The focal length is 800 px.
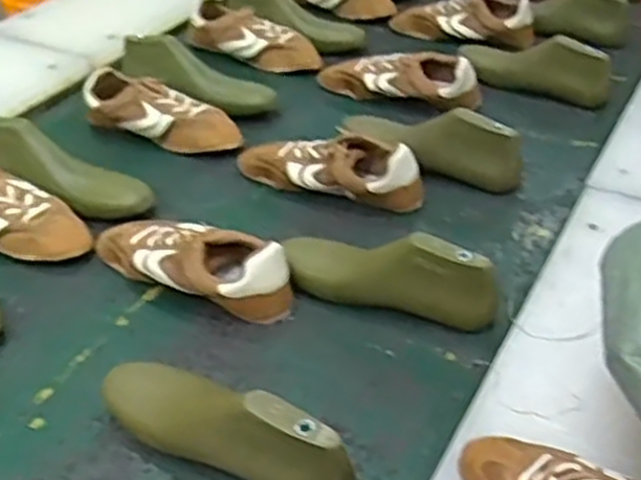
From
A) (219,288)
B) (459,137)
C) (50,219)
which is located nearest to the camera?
(219,288)

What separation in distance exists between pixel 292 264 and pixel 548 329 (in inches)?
12.31

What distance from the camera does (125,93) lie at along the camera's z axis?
49.00 inches

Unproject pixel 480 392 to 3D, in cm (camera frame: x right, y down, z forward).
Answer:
(15.9, 15.2, 77.8)

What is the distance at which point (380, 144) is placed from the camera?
1.136 metres

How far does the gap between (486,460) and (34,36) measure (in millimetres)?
1181

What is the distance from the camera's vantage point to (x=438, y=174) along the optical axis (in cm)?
116.0

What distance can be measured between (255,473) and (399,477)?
0.138 metres

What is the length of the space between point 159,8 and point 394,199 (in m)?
0.713

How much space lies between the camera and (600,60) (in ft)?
4.319

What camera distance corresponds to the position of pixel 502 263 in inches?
38.54

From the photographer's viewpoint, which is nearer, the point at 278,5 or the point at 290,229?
the point at 290,229

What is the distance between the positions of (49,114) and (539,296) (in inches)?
34.08

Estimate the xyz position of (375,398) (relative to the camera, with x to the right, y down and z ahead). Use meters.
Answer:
(0.058, 0.168, 0.835)

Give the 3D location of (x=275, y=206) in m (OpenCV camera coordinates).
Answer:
(-0.060, -0.045, 1.118)

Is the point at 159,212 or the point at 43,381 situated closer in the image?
the point at 43,381

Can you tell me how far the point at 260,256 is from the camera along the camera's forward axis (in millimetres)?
910

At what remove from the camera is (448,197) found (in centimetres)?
112.6

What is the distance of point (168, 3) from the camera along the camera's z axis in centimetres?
157.7

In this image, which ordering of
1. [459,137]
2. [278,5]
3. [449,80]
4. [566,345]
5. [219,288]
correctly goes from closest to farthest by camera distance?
[566,345] → [219,288] → [459,137] → [449,80] → [278,5]

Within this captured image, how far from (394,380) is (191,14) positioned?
0.952 meters

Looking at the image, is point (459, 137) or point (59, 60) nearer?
point (459, 137)

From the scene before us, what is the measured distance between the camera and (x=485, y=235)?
1.030m
